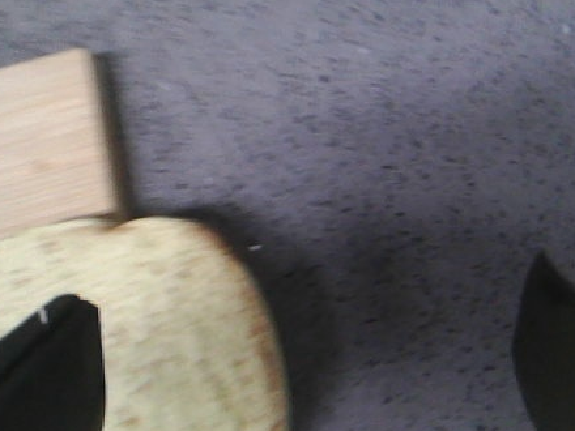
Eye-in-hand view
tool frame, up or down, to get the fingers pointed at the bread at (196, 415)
down
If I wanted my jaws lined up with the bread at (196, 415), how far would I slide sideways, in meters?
0.033 meters to the left
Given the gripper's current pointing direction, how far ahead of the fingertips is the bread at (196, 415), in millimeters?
59 millimeters
